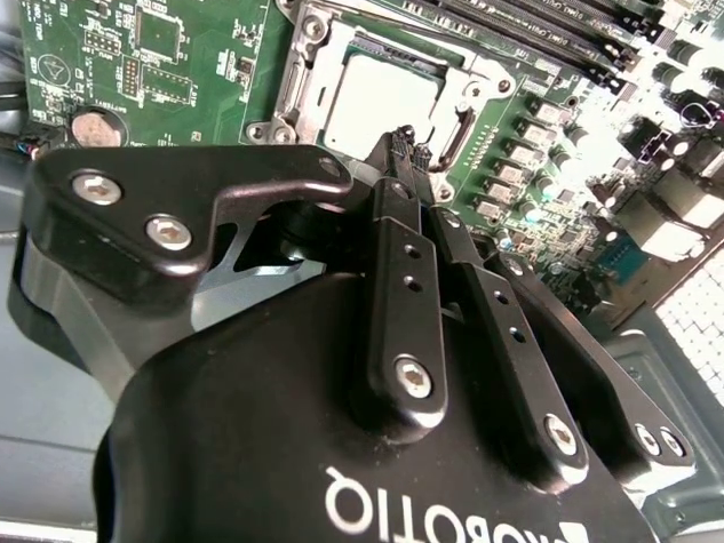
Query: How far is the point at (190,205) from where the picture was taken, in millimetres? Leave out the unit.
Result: 84
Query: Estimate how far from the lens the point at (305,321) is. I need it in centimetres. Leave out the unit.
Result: 8.0
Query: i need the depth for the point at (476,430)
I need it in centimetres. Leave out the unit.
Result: 7.8
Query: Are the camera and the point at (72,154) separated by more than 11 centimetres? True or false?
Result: false
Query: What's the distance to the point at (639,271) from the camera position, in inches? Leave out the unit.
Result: 9.4
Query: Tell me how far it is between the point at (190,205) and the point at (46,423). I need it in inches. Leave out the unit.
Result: 4.3
